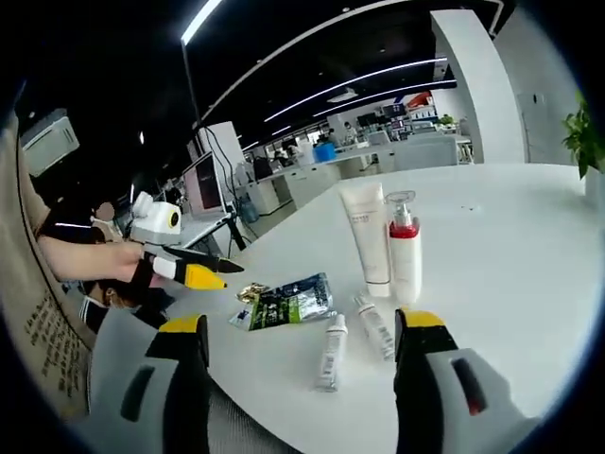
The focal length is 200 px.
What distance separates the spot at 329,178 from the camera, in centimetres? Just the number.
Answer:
274.6
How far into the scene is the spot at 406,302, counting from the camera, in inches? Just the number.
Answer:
10.1
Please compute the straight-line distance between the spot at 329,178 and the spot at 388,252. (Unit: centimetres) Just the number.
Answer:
260.3
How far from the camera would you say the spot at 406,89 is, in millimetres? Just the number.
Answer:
3931
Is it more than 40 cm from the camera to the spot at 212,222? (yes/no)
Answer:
yes
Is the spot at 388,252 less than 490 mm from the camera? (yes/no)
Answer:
yes
